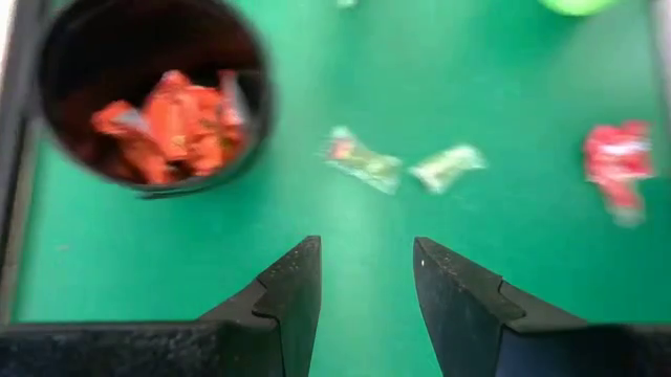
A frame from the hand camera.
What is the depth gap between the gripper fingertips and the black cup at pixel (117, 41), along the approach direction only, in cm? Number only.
18.0
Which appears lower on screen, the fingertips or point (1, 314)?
point (1, 314)
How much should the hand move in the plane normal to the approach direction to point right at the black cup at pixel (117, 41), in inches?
7.0 to the left; 3.0 up
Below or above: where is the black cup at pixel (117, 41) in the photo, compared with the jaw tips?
above
